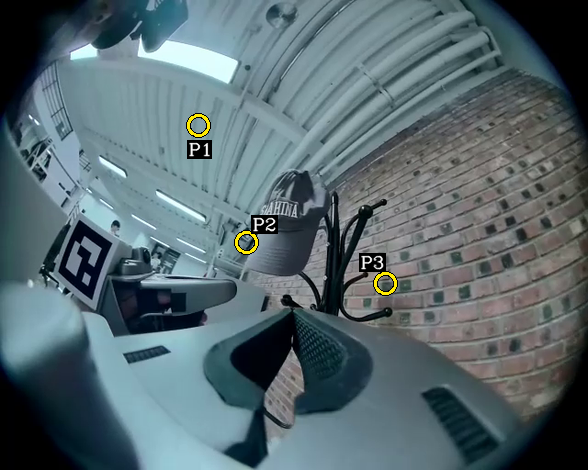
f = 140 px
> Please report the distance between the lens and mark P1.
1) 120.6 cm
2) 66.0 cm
1
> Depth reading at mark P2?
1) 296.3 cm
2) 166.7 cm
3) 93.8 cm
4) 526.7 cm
1
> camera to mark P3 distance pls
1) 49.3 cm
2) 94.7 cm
1
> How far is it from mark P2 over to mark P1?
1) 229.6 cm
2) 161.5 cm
1
